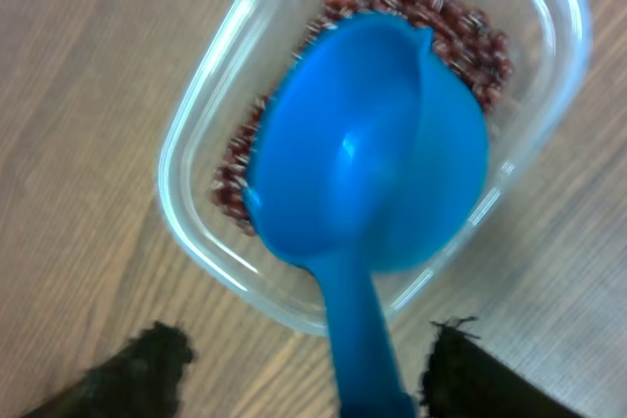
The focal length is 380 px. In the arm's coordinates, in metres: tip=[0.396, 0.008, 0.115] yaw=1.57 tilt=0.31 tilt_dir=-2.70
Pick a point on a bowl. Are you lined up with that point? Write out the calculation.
Bowl: at (246, 62)
Where the gripper would land: (342, 237)
Error right in the picture ≈ -0.055 m
Error up in the picture ≈ 0.097 m
Picture right, in the arm's axes = (cos(yaw), sin(yaw)) = (cos(1.57), sin(1.57)) = (0.001, 1.000)
Picture up, in the arm's axes = (-sin(yaw), cos(yaw)) = (-1.000, 0.001)
Move = error right · picture right + error up · picture up = -0.055 · (0.001, 1.000) + 0.097 · (-1.000, 0.001) = (-0.097, -0.055) m
New position = tip + move = (0.396, 0.008) + (-0.097, -0.055) = (0.299, -0.047) m
Length of the move = √((-0.097)² + (-0.055)²) = 0.112 m
Lined up (within 0.02 m)? 0.112 ≥ 0.02, so no
